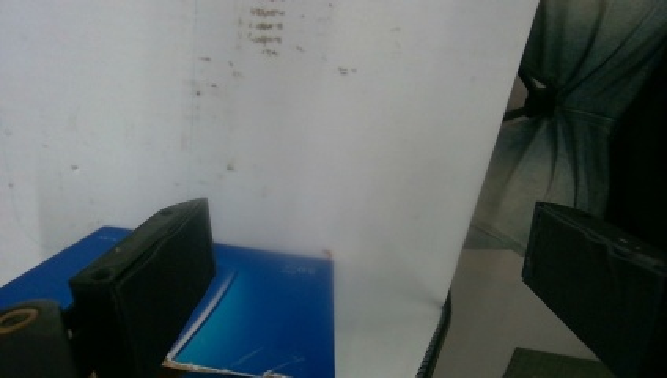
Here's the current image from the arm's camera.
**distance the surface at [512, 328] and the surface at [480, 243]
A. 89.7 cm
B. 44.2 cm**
A

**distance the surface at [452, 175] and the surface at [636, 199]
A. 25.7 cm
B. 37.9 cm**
A

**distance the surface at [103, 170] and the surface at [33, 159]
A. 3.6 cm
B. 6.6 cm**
B

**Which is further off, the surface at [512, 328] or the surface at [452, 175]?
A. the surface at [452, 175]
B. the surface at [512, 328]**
B

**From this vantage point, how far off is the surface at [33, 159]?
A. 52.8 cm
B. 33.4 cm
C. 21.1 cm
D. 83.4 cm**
B

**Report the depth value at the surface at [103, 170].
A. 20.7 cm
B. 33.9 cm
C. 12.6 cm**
B

